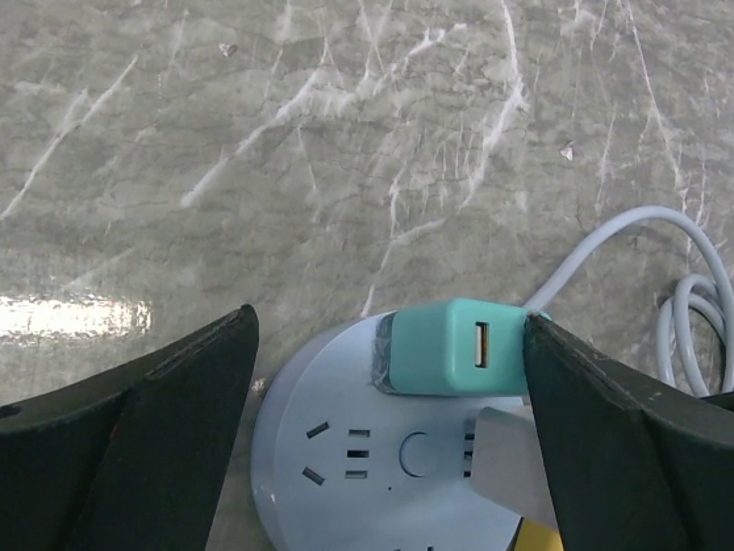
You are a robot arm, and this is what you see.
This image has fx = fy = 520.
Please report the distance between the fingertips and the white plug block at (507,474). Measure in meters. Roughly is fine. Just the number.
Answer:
0.06
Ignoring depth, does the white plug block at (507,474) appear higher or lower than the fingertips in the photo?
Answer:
lower
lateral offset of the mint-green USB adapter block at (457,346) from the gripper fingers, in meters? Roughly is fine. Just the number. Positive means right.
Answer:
0.02
